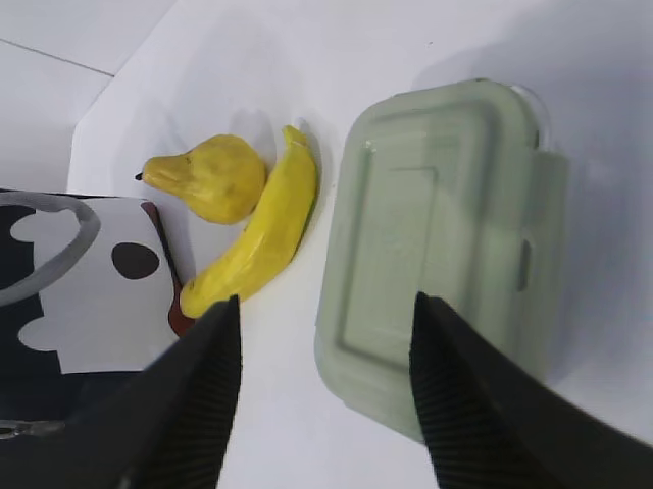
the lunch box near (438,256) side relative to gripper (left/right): right
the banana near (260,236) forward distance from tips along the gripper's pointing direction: 8.4 inches
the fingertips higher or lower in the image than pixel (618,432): higher
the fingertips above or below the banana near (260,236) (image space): below
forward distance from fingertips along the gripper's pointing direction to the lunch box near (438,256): 2.9 inches
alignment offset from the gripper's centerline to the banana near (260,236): left 1.6 inches; down 3.0 inches
